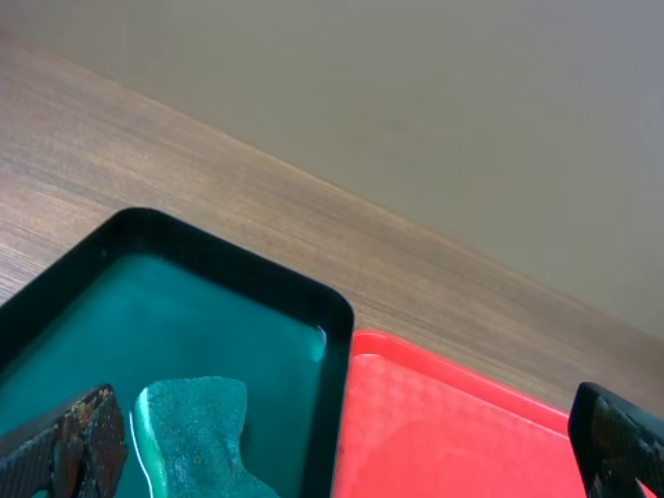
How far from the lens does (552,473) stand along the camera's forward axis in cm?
35.1

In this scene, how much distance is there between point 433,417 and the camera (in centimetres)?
34.6

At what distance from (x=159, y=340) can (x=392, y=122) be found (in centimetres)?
39.6

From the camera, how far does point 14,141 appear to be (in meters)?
0.40

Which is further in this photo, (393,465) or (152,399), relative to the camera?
(393,465)

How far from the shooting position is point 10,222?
324 mm

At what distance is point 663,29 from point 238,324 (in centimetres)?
55.2

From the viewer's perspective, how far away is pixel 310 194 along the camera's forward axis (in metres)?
0.56

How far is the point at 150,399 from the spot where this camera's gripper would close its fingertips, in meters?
0.17

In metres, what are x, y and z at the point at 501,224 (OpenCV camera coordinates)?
(0.239, -0.034, 0.623)

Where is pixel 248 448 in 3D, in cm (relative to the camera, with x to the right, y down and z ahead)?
(-4.9, 11.7, 26.2)

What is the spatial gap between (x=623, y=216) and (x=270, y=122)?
0.49 meters

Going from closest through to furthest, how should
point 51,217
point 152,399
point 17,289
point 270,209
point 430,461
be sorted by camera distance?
point 152,399 → point 17,289 → point 430,461 → point 51,217 → point 270,209

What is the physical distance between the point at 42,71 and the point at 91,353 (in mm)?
407

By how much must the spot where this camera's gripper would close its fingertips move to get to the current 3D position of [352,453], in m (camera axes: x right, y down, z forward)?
(0.011, 0.099, 0.196)

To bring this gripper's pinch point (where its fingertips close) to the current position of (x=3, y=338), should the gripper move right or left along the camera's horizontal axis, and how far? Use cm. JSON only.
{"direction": "left", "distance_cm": 17.1}

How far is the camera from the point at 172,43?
54.5 cm

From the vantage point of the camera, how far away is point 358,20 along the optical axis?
0.51 m

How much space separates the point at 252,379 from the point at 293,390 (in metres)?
0.03

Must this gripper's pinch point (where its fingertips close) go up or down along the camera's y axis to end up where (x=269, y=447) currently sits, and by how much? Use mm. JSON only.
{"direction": "down", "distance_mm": 85}

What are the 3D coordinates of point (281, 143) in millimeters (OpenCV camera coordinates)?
(-66, -139, 595)

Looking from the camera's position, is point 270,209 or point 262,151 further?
point 262,151

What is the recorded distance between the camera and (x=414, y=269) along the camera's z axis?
530mm

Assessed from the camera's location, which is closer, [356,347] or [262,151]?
[356,347]

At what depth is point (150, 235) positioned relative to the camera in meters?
0.34

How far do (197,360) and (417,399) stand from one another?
0.17 m

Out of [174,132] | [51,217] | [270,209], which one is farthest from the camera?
[174,132]
